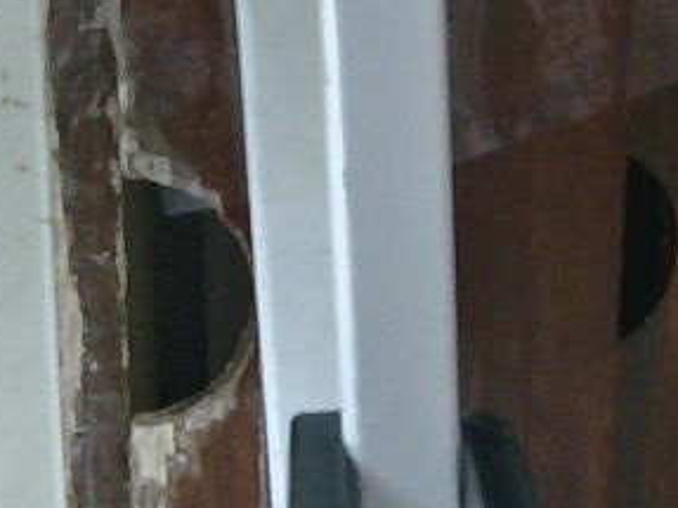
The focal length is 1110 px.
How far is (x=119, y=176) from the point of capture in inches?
6.80

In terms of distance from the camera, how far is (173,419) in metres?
0.185

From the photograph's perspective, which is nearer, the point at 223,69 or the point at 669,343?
the point at 223,69

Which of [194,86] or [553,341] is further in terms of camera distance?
[553,341]

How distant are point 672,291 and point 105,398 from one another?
0.320 feet

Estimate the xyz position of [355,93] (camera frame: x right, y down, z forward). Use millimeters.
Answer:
(2, -21, 141)

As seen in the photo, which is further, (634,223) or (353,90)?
(634,223)

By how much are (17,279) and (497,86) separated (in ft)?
0.276

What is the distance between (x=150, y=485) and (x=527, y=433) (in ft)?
0.214

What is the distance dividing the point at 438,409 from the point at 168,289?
5.3 centimetres

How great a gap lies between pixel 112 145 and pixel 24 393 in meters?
0.046

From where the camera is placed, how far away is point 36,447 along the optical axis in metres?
0.189

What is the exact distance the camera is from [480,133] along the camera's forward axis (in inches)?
7.05

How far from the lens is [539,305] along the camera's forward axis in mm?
188

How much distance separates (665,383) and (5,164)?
11.8cm

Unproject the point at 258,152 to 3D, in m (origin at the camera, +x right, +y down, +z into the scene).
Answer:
(-0.012, -0.015, 0.166)

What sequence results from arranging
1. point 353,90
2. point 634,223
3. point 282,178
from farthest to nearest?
1. point 634,223
2. point 282,178
3. point 353,90

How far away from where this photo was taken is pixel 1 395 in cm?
18.6

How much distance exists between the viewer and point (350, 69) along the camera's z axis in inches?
5.52

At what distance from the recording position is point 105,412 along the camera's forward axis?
0.600 ft

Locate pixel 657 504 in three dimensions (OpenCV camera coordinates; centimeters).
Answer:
(5.7, 4.5, 20.2)

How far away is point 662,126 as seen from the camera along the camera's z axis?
184mm

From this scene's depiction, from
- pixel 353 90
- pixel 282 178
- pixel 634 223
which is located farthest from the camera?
pixel 634 223
